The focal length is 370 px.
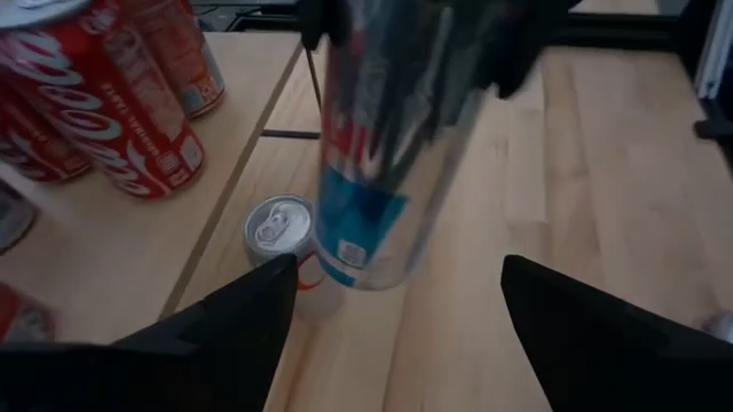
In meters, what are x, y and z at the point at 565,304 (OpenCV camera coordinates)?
(0.041, 0.020, 0.078)

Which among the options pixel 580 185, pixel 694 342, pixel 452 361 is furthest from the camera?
pixel 580 185

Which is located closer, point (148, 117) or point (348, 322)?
point (148, 117)

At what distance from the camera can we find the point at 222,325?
0.064 metres

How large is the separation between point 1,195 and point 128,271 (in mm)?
100

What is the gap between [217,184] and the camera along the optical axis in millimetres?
266

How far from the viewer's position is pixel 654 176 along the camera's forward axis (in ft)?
1.389

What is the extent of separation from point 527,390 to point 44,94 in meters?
0.377

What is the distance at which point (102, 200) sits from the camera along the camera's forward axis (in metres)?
0.263

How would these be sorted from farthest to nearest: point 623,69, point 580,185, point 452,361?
point 623,69, point 580,185, point 452,361

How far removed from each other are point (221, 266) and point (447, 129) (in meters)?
0.347

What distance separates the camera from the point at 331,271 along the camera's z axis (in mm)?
168

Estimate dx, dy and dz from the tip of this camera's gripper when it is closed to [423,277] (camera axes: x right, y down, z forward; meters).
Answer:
(0.044, 0.049, 0.259)

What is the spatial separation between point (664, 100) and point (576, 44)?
0.162m

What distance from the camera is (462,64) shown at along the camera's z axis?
0.090 m

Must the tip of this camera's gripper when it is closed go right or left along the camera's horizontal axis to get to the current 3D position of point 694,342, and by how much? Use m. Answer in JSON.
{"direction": "right", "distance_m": 0.042}

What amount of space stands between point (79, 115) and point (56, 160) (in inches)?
3.80

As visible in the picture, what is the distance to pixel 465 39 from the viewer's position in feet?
0.281

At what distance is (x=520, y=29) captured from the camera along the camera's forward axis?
9.4cm

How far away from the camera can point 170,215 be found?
0.820 feet

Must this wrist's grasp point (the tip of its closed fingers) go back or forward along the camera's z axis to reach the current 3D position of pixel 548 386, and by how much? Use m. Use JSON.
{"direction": "back", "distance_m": 0.024}

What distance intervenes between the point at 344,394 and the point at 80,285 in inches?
8.18

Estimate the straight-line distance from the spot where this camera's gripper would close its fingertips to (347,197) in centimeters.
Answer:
3.6

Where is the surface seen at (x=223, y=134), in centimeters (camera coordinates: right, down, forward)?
(-11.6, -6.0, 29.7)

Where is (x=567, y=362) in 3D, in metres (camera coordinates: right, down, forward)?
(0.042, 0.032, 0.078)

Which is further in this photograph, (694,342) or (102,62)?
(102,62)
